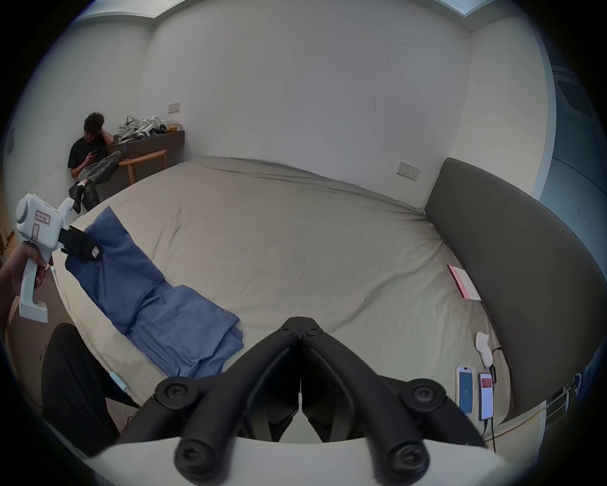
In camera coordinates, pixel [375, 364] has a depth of 31cm.
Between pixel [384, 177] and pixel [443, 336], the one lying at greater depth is pixel [384, 177].
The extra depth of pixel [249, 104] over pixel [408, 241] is 30cm.
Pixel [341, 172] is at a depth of 128cm.
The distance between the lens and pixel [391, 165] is 116cm.
